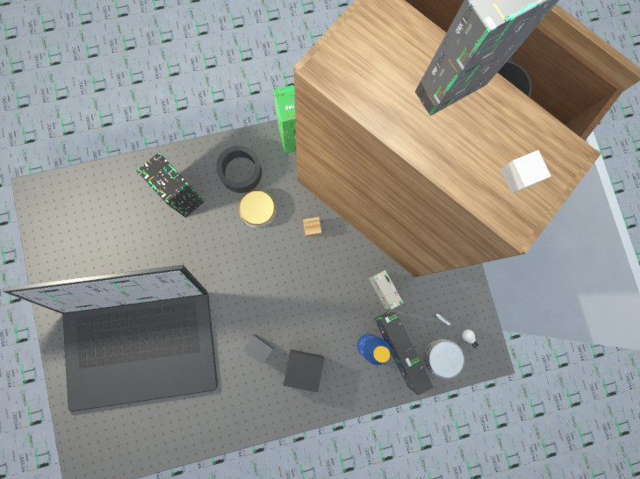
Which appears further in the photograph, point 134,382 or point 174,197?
point 134,382

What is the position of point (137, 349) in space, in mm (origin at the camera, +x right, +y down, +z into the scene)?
(-406, 245, 960)

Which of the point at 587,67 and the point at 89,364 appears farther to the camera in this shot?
the point at 89,364

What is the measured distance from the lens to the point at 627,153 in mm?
2087

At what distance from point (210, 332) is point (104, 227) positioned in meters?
0.351

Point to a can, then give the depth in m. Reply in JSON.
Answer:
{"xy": [444, 358], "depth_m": 0.965}

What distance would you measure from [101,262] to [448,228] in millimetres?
786

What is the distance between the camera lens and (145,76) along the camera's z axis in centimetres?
203.6

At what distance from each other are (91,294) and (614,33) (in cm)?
260.1

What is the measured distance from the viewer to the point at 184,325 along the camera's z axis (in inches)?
38.27

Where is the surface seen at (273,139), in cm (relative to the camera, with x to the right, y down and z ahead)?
(-11.3, -24.5, 105.7)

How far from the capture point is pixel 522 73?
0.642m

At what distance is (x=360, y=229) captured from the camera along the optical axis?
100.1cm

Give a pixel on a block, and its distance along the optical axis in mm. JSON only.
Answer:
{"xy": [258, 348], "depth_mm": 946}

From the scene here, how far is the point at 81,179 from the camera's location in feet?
3.353

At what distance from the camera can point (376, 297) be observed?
101.2 cm

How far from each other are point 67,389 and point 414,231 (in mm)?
819

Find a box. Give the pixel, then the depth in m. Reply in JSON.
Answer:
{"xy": [304, 370], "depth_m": 0.936}

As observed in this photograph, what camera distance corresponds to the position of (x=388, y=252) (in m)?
0.994

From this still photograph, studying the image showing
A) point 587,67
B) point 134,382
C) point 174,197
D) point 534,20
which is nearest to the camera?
point 534,20
